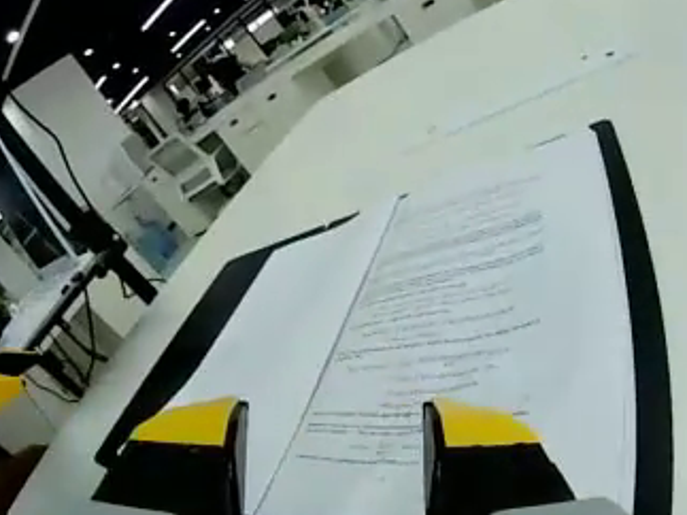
> How far back from the lens is point (294, 330), in inches?
14 inches
> Point (634, 150): more than 4.4 inches from the lens or not? Reply YES or NO.
YES
> Estimate, in the real 3D scene, the distance from point (305, 88) to the printed page at (479, 311). Use inches.
105 inches
